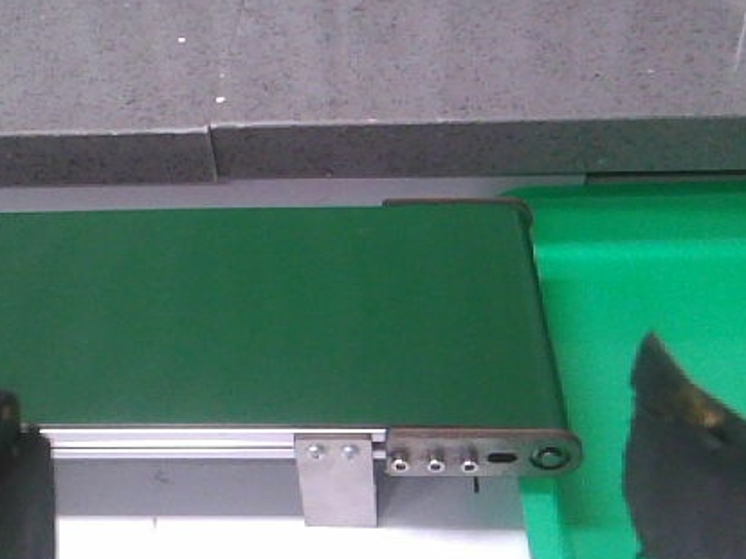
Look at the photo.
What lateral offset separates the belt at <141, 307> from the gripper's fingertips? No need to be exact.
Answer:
left by 9cm
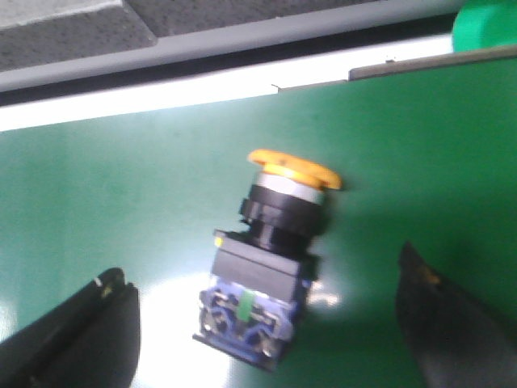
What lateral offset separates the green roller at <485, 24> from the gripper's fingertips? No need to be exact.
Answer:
right by 11cm
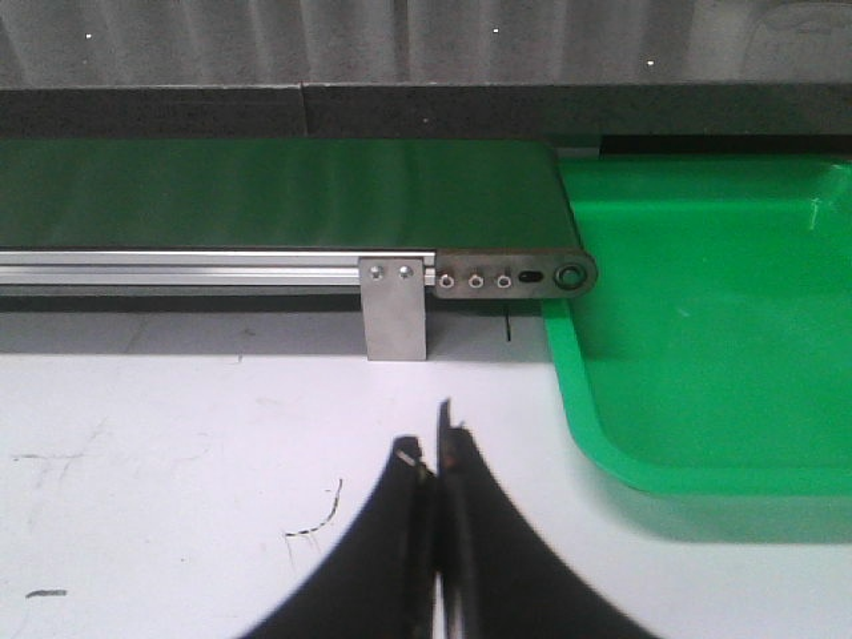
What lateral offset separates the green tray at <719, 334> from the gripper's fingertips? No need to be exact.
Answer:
right by 17cm
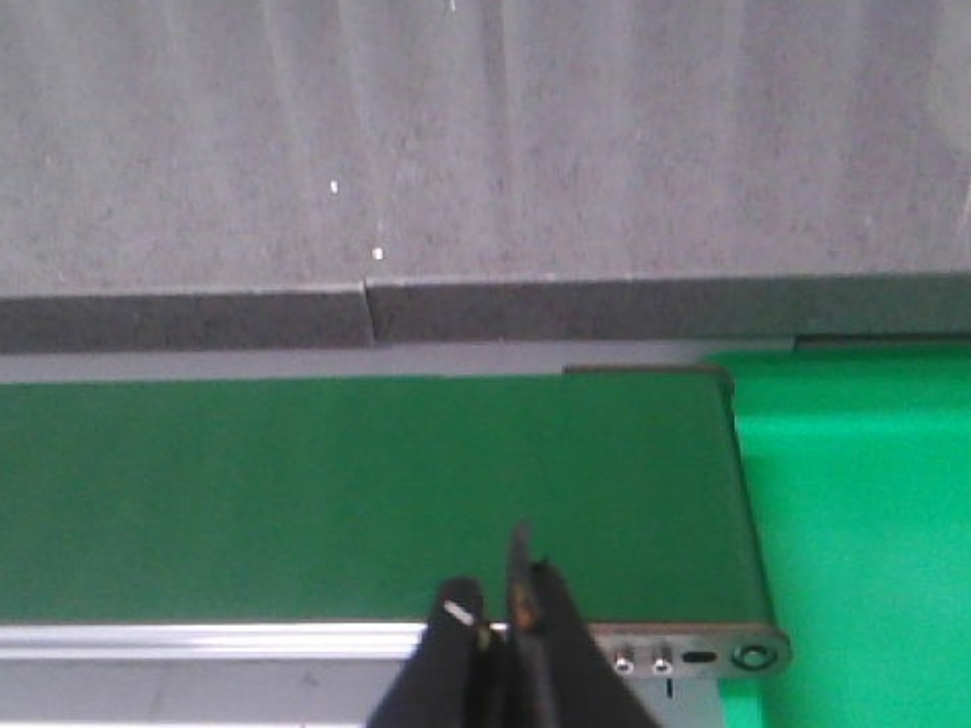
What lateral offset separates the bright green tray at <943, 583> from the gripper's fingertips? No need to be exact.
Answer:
right by 20cm
